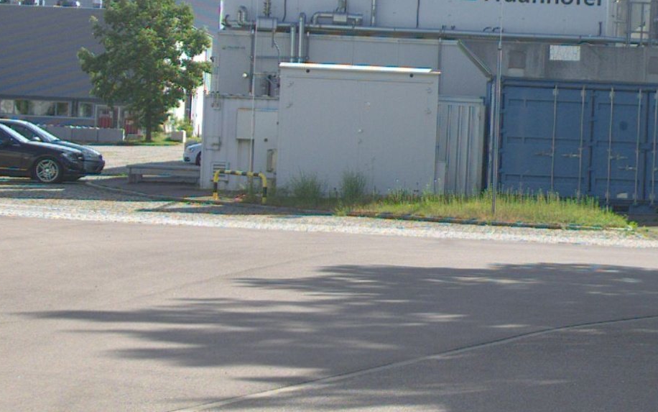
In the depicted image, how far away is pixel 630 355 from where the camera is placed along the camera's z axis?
17.5m

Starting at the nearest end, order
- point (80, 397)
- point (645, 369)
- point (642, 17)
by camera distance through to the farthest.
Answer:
point (80, 397) → point (645, 369) → point (642, 17)

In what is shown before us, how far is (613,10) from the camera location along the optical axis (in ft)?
179

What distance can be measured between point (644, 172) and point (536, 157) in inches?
84.6

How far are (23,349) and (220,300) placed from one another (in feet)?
14.2

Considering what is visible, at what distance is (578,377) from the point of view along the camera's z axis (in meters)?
15.9

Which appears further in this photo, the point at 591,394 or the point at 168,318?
the point at 168,318

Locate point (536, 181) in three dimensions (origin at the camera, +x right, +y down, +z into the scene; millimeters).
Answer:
(4081, -484, 48393)

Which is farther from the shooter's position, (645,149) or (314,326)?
(645,149)

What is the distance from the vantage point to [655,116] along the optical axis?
48.2 metres

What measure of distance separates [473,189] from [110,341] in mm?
33958

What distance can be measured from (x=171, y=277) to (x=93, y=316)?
397 cm

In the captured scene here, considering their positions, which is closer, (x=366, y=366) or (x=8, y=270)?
(x=366, y=366)

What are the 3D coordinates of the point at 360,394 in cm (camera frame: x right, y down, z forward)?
(19, 112, 1472)

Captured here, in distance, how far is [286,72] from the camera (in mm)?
54278

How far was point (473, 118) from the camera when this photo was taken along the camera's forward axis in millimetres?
50714

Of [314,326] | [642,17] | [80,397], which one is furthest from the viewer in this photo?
[642,17]

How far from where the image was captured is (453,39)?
178 ft

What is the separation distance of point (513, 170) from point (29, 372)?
33913 millimetres

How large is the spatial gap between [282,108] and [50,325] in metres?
34.0

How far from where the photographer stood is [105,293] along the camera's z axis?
817 inches

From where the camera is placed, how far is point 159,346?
55.2ft

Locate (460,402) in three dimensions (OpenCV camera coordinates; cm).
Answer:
(77, 113, 1426)
